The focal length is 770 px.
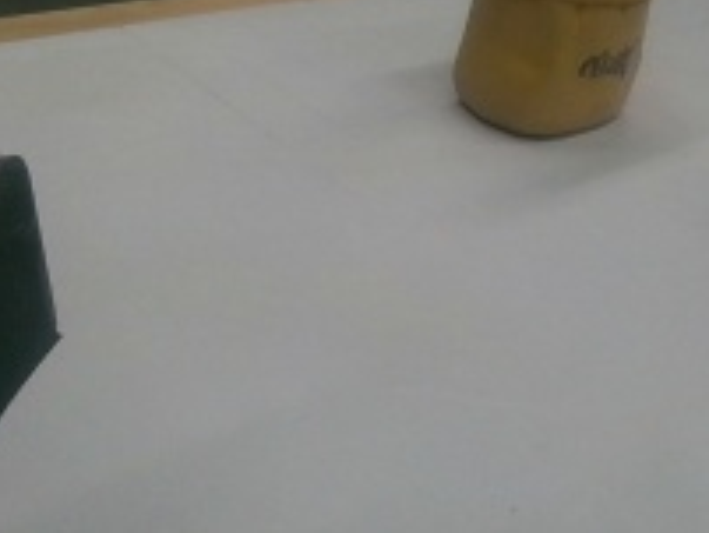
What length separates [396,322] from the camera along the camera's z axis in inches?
8.78

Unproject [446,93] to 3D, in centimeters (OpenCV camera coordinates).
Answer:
(4.5, -8.4, 36.7)

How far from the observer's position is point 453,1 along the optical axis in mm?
496

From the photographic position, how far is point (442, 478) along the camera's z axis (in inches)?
7.02

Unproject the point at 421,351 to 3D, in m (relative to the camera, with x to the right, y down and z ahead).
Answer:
(0.019, 0.023, 0.214)

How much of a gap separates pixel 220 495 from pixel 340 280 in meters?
0.085

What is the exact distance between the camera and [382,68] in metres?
0.389

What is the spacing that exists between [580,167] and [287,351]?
0.529 ft

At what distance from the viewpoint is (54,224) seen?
0.837 feet

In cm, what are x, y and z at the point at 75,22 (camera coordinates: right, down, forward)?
(-15.1, -13.3, 41.8)

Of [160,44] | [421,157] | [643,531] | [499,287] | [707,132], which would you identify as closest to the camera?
[643,531]

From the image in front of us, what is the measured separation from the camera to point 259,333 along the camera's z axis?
0.216 m

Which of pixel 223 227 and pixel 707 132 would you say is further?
pixel 707 132

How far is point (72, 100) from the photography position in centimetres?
33.4

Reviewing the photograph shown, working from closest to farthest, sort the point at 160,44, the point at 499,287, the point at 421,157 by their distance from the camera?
the point at 499,287, the point at 421,157, the point at 160,44

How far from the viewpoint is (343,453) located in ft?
0.602

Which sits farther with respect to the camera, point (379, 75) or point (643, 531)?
point (379, 75)

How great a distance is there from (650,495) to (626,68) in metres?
0.212

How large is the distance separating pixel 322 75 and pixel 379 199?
120 millimetres

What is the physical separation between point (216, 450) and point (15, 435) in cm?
4.7

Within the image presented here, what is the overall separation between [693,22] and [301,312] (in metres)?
0.391

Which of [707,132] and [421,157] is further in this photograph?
[707,132]

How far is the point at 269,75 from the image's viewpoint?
37.1 centimetres
